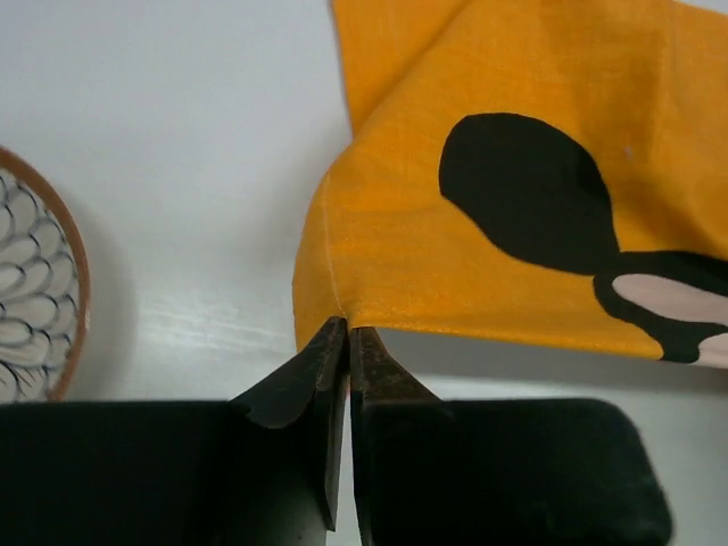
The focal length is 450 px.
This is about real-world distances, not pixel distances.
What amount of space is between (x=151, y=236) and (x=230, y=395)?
114 mm

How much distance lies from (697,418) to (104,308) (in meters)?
0.413

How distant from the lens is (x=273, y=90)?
323 mm

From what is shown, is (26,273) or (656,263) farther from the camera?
(656,263)

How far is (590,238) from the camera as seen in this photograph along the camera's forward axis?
0.314m

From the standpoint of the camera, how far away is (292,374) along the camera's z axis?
0.096m

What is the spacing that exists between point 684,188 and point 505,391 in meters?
0.189

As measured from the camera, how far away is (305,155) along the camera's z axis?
1.035ft

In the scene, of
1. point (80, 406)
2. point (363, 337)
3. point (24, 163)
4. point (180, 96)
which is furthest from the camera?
point (180, 96)

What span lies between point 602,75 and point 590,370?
215 mm

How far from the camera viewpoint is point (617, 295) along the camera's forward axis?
0.968 feet

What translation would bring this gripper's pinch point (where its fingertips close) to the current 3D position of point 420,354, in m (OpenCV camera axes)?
(0.041, 0.034, 0.148)

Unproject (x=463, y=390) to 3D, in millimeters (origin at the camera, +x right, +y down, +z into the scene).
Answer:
(64, 74, 297)

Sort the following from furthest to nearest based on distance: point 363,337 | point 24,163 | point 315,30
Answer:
point 315,30, point 24,163, point 363,337

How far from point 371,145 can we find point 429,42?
0.393 feet

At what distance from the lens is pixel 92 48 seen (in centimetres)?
30.8

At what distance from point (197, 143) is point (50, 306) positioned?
0.450 feet

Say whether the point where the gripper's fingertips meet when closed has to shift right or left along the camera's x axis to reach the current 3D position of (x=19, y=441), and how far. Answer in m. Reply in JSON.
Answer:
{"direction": "left", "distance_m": 0.020}

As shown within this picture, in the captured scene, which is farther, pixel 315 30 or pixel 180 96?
pixel 315 30

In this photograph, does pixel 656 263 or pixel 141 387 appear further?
pixel 656 263

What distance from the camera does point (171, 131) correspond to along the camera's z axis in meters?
0.303

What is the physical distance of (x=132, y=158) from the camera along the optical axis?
0.965 feet

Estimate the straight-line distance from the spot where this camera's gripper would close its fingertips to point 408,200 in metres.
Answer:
0.156

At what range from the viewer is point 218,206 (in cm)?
29.6

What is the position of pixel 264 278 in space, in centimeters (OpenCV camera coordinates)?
(-6.7, -0.1, 29.1)

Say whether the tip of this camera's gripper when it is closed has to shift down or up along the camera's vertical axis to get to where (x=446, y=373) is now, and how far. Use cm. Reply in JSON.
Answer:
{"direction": "down", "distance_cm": 4.7}

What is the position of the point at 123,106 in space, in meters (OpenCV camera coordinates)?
(-0.167, -0.119, 0.302)
